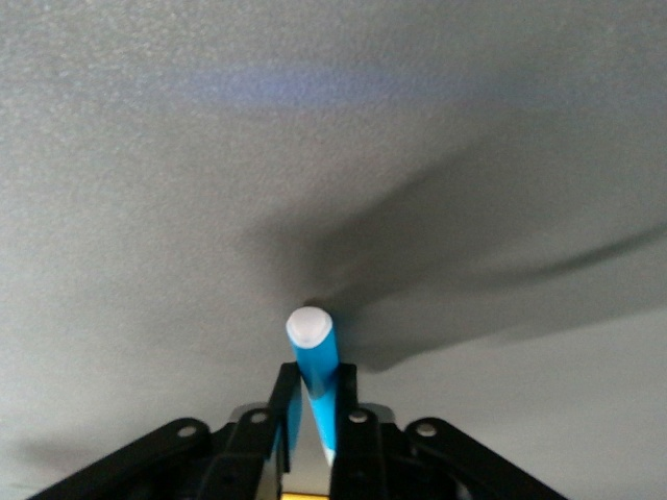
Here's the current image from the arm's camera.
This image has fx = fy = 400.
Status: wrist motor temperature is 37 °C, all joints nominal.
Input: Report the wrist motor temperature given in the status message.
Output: 37 °C
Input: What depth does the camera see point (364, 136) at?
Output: Depth: 90 millimetres.
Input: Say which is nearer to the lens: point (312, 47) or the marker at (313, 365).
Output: Point (312, 47) is in front.
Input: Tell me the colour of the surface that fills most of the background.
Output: The surface is grey.
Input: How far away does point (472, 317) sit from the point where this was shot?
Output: I'd estimate 133 millimetres.
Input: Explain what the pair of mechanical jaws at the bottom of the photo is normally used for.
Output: They are normally used for grasping and holding objects.
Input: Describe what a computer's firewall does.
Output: A firewall monitors network traffic and blocks connections that its rules don't allow.
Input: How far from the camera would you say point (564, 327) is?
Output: That's 134 millimetres.
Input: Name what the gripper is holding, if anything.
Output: A blue marker-like stick with a white end
